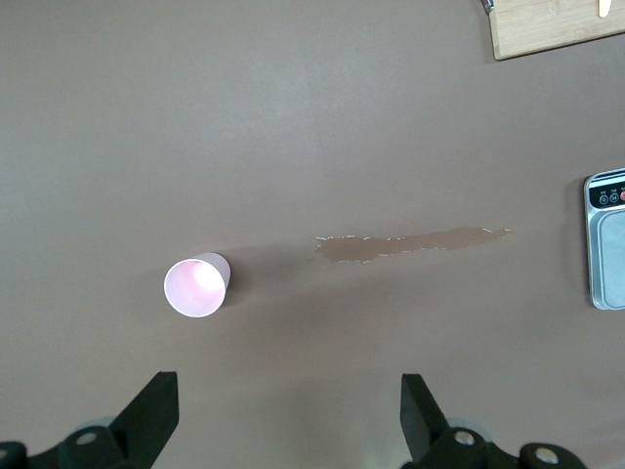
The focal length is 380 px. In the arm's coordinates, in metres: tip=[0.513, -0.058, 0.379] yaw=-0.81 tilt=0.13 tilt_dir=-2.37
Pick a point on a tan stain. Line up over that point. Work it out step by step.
Tan stain: pixel (348, 248)
Spot straight below the gripper: (307, 222)
Error right in the picture ≈ 0.058 m
Error up in the picture ≈ -0.040 m
Picture right, in the arm's axes = (cos(yaw), sin(yaw)) = (cos(-0.81), sin(-0.81)) = (0.689, -0.724)
Picture up, in the arm's axes = (-sin(yaw), cos(yaw)) = (0.724, 0.689)
Move = error right * picture right + error up * picture up = 0.058 * (0.689, -0.724) + (-0.040) * (0.724, 0.689) = (0.011, -0.070) m
New position = tip + move = (0.513, -0.058) + (0.011, -0.070) = (0.524, -0.128) m
Length of the move = sqrt(0.011^2 + (-0.070)^2) = 0.071 m
Lined up already (within 0.02 m)? 0.071 >= 0.02, so no
